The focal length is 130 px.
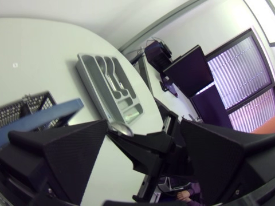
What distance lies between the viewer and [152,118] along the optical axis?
0.812 meters

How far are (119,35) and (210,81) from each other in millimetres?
1234

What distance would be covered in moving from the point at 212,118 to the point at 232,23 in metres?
1.651

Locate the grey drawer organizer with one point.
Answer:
(109, 86)

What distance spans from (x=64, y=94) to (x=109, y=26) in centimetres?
73.0

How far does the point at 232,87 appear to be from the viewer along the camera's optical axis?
197.1cm

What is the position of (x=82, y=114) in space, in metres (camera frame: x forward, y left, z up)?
(0.421, 0.191, -0.041)

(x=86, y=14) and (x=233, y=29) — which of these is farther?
(x=233, y=29)

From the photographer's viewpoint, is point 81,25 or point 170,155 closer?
point 170,155

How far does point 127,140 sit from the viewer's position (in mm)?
170

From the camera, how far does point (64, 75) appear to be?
1.380ft

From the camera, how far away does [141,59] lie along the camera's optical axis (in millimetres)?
1378

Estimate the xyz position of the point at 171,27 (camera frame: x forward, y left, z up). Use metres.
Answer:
(1.655, -0.503, 1.130)

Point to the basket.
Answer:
[1,117]

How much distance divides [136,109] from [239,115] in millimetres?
2446

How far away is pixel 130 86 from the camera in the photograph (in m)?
0.692

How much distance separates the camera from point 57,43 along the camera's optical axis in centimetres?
44.0

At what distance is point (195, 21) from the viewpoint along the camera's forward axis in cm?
161.2
